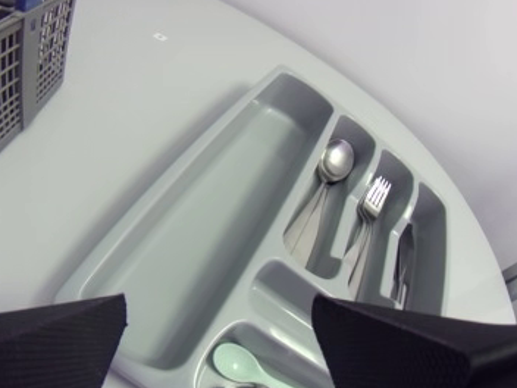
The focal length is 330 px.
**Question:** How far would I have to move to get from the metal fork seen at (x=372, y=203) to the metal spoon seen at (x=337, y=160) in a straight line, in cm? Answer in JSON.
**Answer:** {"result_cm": 6.7}

